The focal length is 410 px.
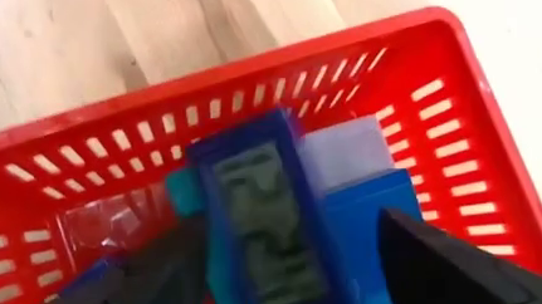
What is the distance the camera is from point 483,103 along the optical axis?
12.3 centimetres

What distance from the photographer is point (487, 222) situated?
130mm

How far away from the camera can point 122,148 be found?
0.12 meters

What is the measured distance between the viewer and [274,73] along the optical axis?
0.12 m

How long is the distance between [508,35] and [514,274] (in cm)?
16.8

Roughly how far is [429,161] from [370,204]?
1.13 inches

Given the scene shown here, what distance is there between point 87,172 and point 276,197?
60 mm

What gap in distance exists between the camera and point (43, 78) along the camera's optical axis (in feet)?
0.51

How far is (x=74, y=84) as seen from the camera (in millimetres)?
156

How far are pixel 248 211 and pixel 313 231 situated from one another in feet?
0.07

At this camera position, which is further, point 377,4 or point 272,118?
point 377,4

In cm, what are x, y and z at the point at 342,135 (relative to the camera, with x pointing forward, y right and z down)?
(14.5, 2.5, -0.6)

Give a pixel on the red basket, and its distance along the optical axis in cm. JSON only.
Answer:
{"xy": [177, 101], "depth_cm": 11.0}

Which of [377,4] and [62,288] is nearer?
[62,288]

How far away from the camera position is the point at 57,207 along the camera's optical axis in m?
0.14

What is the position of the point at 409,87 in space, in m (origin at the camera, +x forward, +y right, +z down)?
(0.146, 0.049, -0.023)

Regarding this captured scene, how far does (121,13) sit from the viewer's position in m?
0.17

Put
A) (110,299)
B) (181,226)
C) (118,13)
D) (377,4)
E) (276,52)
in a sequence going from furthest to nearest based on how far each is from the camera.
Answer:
(377,4) > (118,13) > (276,52) > (181,226) > (110,299)
